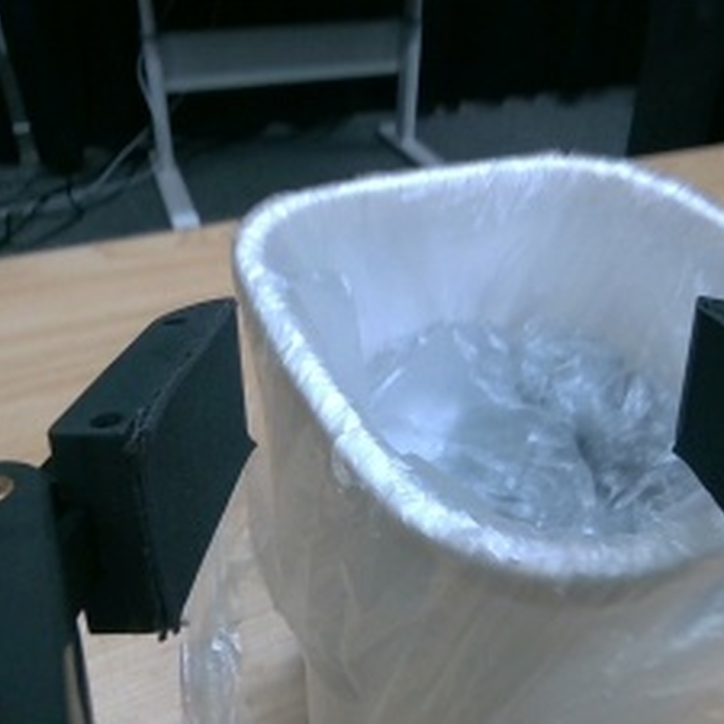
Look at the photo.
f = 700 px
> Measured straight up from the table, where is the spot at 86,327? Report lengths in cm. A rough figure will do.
Its height is 0 centimeters.
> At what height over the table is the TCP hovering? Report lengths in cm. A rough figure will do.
The tips are 16 centimeters up.
